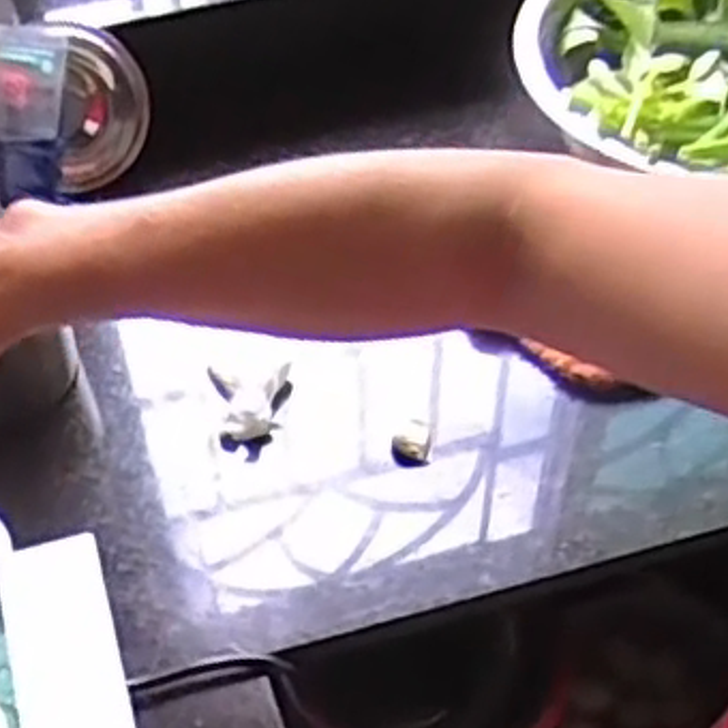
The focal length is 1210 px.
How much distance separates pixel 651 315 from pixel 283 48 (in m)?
0.808

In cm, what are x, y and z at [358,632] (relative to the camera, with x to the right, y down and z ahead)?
(-0.4, 16.6, 73.8)

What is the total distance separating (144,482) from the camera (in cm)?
79.9

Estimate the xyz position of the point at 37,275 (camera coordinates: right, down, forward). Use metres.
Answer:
(-0.124, -0.033, 0.455)

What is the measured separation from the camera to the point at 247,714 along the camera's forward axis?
0.697 meters

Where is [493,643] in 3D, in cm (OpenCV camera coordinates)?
(11.2, 24.4, 105.2)

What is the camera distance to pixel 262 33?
3.637 feet

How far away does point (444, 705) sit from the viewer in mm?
1098

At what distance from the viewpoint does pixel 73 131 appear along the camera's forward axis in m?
1.004

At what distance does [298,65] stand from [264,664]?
2.109 ft

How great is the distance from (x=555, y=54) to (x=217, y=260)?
67.2cm

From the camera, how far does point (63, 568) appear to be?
71.9cm

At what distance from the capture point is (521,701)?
1.097m

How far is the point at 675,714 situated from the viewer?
134.7cm

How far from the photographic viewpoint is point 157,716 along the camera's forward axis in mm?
691
